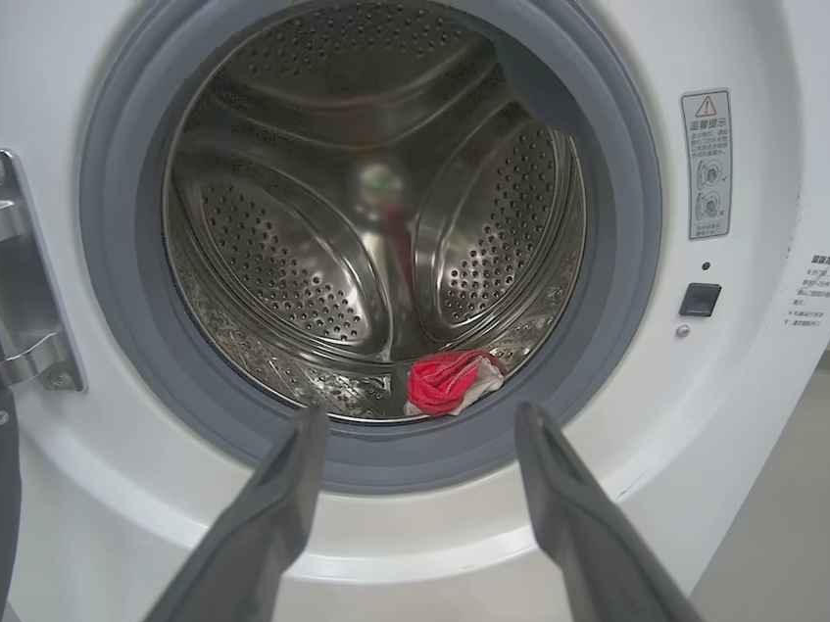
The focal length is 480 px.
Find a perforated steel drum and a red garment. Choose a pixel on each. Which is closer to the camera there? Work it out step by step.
Perforated steel drum: pixel (373, 223), depth ≈ 59.6 cm
Red garment: pixel (443, 373), depth ≈ 37.9 cm
Comparison: 37.9 < 59.6
Answer: red garment
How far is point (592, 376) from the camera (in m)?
0.310
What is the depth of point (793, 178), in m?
0.245
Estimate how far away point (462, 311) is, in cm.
64.6
